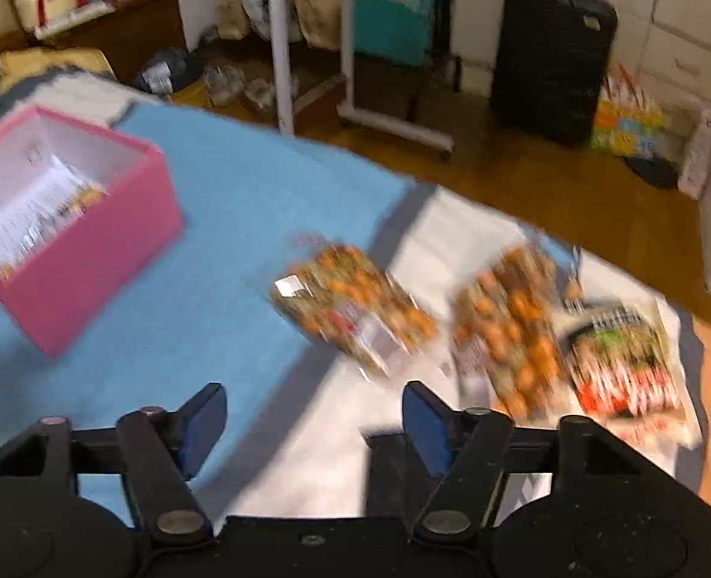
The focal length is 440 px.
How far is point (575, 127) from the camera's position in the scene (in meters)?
1.287

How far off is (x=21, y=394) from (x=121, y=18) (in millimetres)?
1111

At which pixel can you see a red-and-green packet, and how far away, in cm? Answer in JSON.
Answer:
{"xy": [626, 362], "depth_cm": 30.3}

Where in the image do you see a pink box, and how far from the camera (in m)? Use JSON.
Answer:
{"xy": [99, 258], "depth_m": 0.362}

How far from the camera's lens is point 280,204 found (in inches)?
19.05

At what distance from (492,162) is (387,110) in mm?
387

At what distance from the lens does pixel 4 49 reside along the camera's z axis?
2.726ft

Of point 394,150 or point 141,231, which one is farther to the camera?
point 394,150

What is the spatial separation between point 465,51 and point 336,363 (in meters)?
1.483

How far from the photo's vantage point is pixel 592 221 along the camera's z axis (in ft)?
3.771

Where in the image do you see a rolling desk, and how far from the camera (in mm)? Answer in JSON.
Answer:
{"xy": [348, 23], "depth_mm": 1118}

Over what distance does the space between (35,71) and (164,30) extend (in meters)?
0.440

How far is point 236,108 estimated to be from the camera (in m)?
1.460

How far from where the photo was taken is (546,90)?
1.240m

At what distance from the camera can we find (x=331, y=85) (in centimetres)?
119.2

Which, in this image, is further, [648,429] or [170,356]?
[170,356]

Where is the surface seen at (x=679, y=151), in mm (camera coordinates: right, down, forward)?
(1201, -493, 1274)

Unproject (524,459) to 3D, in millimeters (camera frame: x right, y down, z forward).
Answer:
(38, 37, 89)

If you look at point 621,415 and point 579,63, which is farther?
point 579,63

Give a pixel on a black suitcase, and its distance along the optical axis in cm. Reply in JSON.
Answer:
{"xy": [552, 59], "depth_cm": 114.9}

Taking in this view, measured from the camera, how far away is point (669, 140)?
1.272m
